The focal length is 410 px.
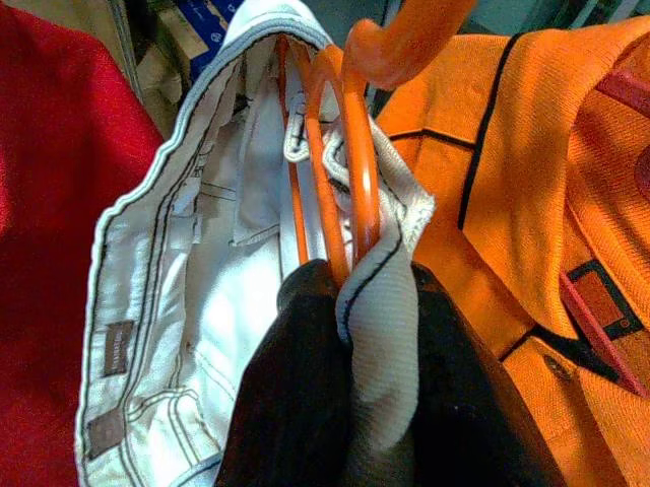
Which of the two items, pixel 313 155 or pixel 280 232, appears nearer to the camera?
pixel 313 155

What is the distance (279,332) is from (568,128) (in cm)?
15.0

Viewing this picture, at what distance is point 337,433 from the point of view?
55 millimetres

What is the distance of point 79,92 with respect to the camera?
0.843 feet

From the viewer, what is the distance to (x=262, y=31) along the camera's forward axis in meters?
0.095

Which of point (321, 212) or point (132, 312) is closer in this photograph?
point (321, 212)

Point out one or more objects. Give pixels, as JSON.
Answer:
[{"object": "orange hanger", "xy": [361, 172]}]

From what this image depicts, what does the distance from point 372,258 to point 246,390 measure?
28 mm

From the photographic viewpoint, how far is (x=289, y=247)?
149mm

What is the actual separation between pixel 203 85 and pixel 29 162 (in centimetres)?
17.6

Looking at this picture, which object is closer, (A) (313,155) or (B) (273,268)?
(A) (313,155)

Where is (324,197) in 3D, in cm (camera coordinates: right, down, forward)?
(0.0, -0.9, 9.3)

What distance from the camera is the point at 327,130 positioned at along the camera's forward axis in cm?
10.2

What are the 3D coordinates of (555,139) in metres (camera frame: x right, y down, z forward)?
(0.092, -0.040, 0.165)

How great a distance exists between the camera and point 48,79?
0.777ft

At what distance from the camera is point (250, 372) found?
0.065 m

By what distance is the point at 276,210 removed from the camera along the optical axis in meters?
0.158
